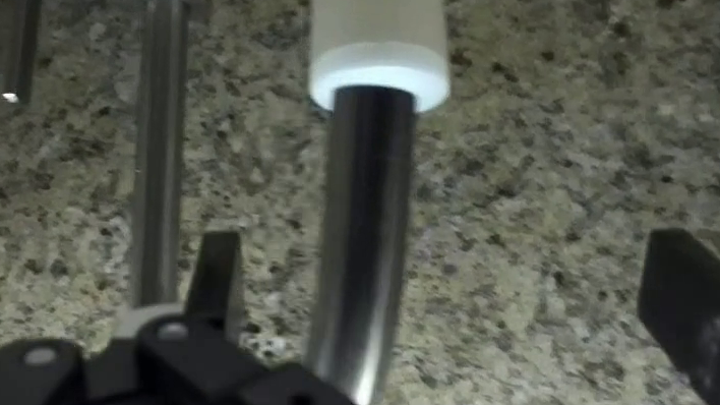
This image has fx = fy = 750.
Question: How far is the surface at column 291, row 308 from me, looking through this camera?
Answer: 0.399 metres.

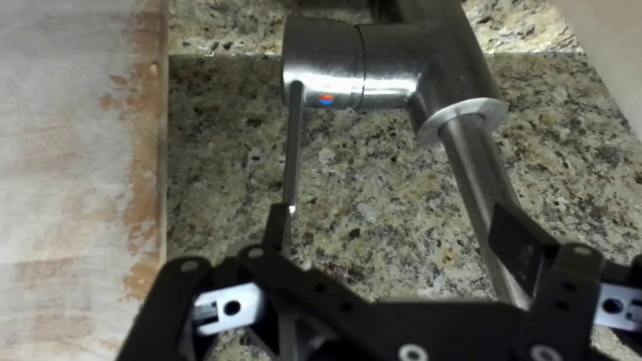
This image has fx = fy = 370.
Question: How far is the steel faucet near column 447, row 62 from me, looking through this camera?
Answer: 0.196 metres.

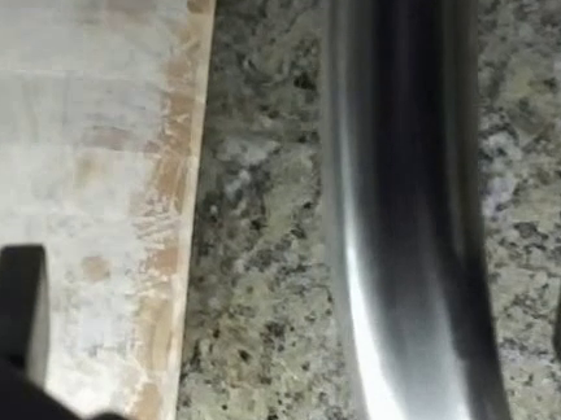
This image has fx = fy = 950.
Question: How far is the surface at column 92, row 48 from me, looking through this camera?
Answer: 0.341 metres.

